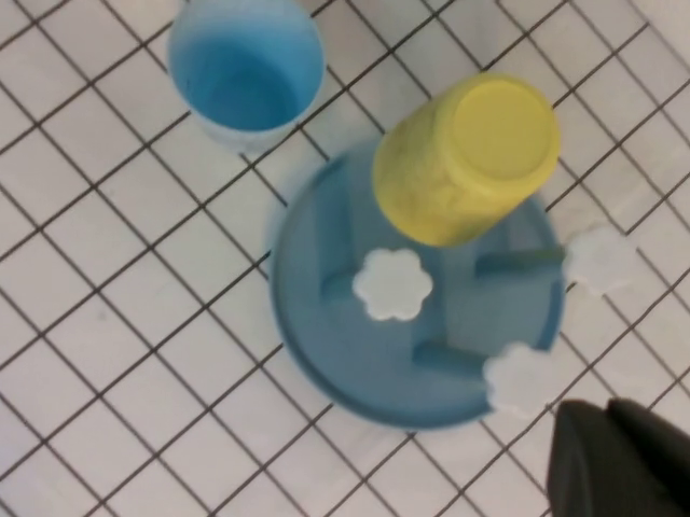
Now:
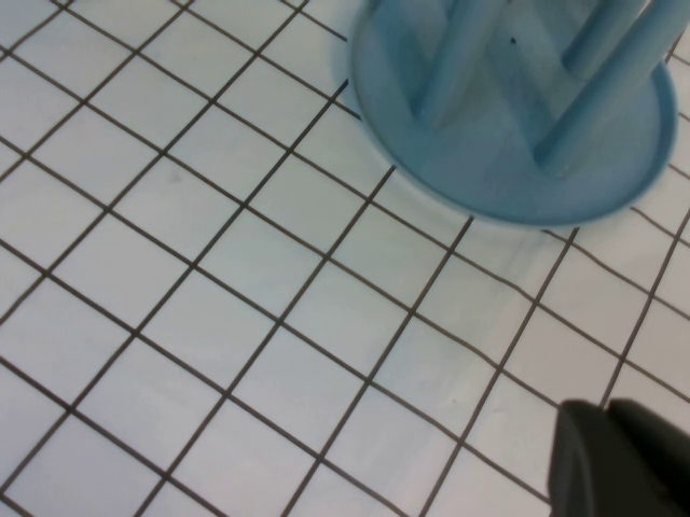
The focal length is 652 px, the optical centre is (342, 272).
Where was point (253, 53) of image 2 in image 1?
[199, 205]
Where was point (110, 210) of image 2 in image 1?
[43, 336]
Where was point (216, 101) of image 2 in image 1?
[153, 248]
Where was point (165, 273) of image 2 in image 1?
[74, 398]
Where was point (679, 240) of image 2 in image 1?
[506, 451]
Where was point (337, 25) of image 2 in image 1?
[283, 189]
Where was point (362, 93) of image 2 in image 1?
[282, 267]
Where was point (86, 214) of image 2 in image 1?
[23, 335]
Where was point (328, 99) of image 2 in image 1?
[252, 263]
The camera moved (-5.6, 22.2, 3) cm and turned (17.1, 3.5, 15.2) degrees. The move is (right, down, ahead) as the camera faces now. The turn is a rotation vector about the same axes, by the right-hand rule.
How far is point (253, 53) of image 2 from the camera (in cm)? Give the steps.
Match in image 1: (199, 205)
Lens distortion: small
Corrected for the turn = (199, 205) rotated by (-17.1, -3.5, -15.2) degrees = (166, 447)
Shift in y = 447 - 53 = 394 px
Pixels from centre = 447 - 272 = 175 px
Depth = (focal length * move down - pixels from centre * move ahead) / shift = (652 * 22.2 - 175 * 3) / 394 = (14474.4 - 525) / 394 = 13949.4 / 394 = 35.4 cm
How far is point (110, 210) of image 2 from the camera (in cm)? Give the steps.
Match in image 1: (43, 336)
Lens distortion: small
Corrected for the turn = (43, 336) rotated by (-17.1, -3.5, -15.2) degrees = (19, 644)
Shift in y = 644 - 210 = 434 px
Pixels from centre = 644 - 272 = 372 px
Depth = (focal length * move down - pixels from centre * move ahead) / shift = (652 * 22.2 - 372 * 3) / 434 = (14474.4 - 1116) / 434 = 13358.4 / 434 = 30.8 cm
